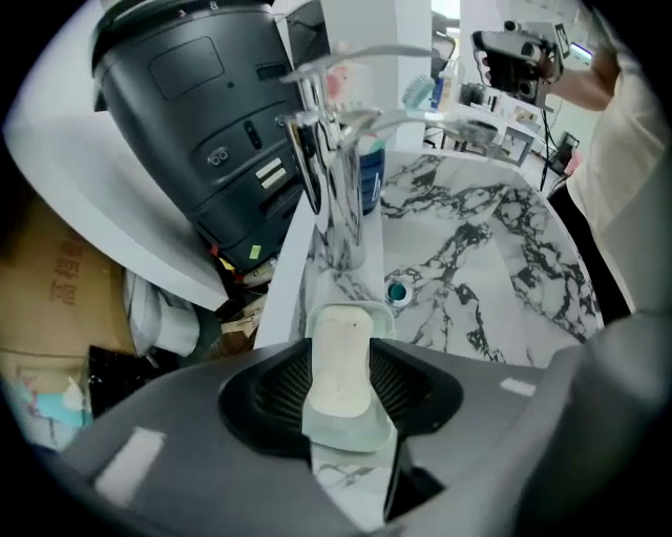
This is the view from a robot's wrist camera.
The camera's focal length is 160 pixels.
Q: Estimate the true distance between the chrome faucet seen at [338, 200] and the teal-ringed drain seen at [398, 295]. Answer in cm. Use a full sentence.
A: The Euclidean distance from the chrome faucet seen at [338, 200] to the teal-ringed drain seen at [398, 295] measures 23.1 centimetres.
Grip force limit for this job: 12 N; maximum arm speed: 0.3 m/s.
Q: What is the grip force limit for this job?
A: 12 N
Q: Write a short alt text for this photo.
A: A wrist-camera view of a gripper at a marble-patterned sink, with a person standing nearby.
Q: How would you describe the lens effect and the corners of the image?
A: Wide fisheye distortion with dark corners
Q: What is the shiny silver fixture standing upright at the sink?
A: It is a chrome faucet.
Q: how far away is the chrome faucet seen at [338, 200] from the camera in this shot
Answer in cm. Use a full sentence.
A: The chrome faucet seen at [338, 200] appears at a camera distance of 11.7 centimetres.
